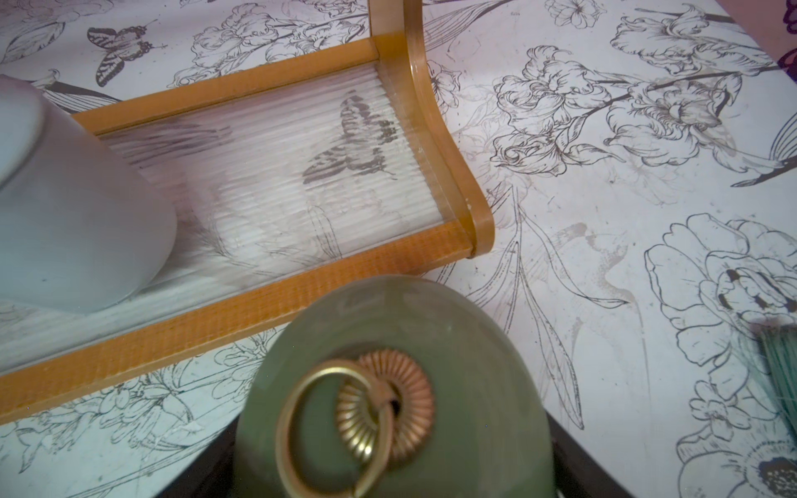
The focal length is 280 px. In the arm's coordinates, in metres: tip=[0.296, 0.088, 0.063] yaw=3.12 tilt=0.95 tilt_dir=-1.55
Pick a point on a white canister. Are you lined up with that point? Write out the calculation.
White canister: at (87, 222)
Going straight down, the gripper lands at: (398, 403)
Error right in the picture ≈ -0.130 m
Error up in the picture ≈ 0.061 m
Picture right, in the arm's axes = (cos(yaw), sin(yaw)) = (cos(3.12), sin(3.12)) = (-1.000, 0.022)
Picture up, in the arm's axes = (-sin(yaw), cos(yaw)) = (-0.022, -1.000)
Move = error right * picture right + error up * picture up = -0.130 * (-1.000, 0.022) + 0.061 * (-0.022, -1.000) = (0.129, -0.064) m
New position = tip + move = (0.296, 0.088) + (0.129, -0.064) = (0.425, 0.024) m
Length of the move = sqrt(0.129^2 + (-0.064)^2) = 0.144 m
Lined up (within 0.02 m)? 0.144 >= 0.02, so no
